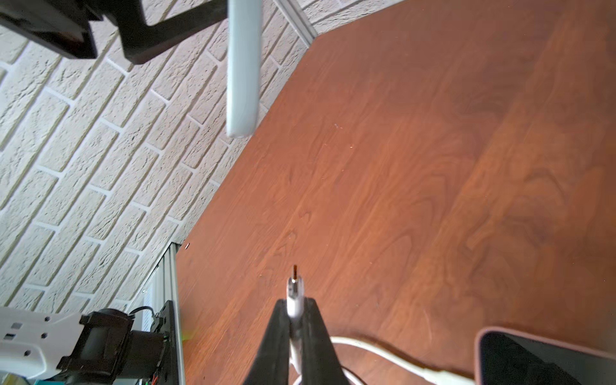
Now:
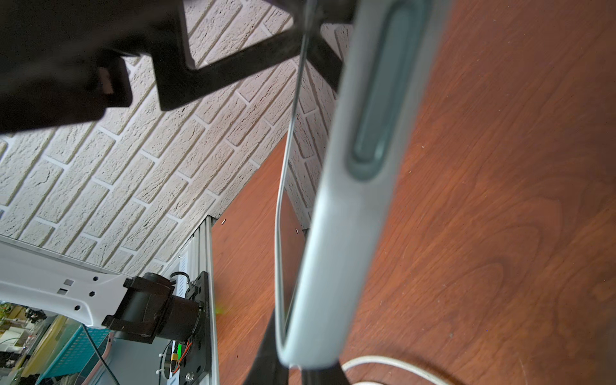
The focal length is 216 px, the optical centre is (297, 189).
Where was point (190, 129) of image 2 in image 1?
[143, 157]
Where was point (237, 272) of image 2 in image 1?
[201, 293]
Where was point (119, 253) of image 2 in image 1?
[72, 300]
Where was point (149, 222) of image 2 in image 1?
[106, 259]
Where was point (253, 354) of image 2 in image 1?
[219, 370]
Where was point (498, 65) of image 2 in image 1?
[401, 73]
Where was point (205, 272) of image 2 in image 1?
[170, 301]
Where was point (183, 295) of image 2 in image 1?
[148, 329]
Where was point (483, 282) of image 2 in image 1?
[398, 253]
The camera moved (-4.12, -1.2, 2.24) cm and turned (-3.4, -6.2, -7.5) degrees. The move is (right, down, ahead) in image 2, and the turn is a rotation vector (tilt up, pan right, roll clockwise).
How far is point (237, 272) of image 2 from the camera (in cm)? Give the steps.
In image 1: (201, 293)
Lens distortion: small, but non-square pixels can throw off triangulation
Depth ≈ 41.9 cm
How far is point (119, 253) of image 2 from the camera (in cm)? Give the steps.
In image 1: (72, 300)
Lens distortion: small
Corrected for the turn = (72, 300) rotated by (3.4, 6.2, 7.5) degrees = (110, 249)
Parallax in x = 110 − 119 = -9 px, too small to triangulate
Depth ≈ 62.2 cm
